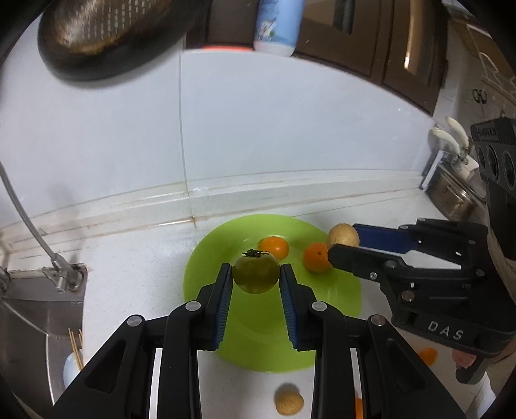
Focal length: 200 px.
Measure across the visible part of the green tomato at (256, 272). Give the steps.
Real size ~ 2.8 cm
Endpoints: (256, 249), (256, 294)
Size in pixels = 294 - 249 = 45 px
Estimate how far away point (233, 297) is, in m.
0.216
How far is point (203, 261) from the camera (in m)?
0.234
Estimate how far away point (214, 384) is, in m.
0.144
